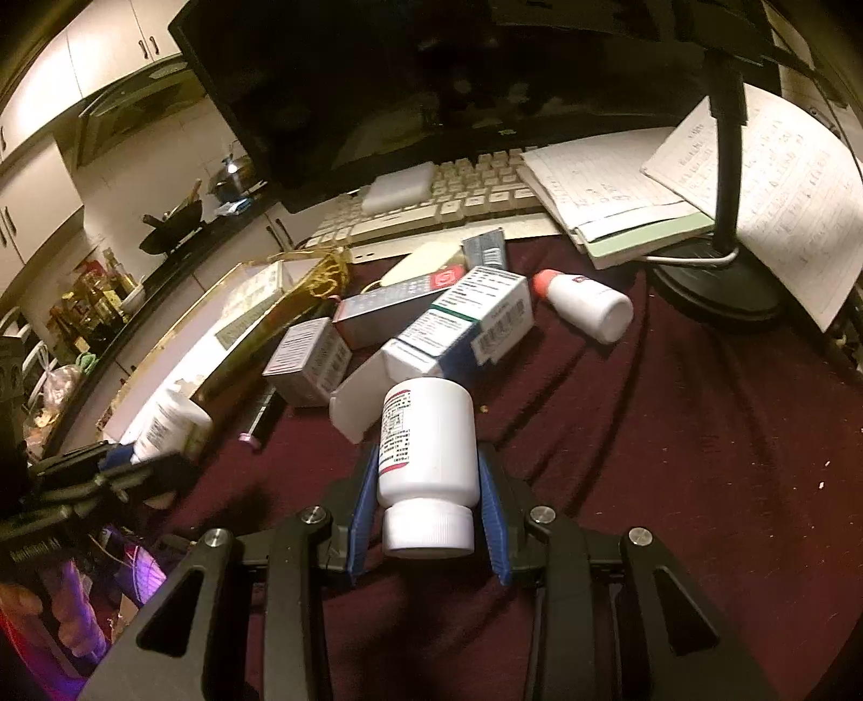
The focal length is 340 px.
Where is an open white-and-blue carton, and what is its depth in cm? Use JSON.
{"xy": [458, 323], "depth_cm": 15.4}
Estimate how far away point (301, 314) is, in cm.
26.1
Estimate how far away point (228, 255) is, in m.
0.958
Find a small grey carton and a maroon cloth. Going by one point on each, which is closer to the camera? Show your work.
Small grey carton: pixel (309, 361), depth ≈ 18.5 cm
Maroon cloth: pixel (675, 458), depth ≈ 10.3 cm
Comparison: 10.3 < 18.5
Closer: maroon cloth
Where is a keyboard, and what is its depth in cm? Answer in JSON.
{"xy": [458, 199], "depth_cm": 29.7}
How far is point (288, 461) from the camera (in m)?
0.178
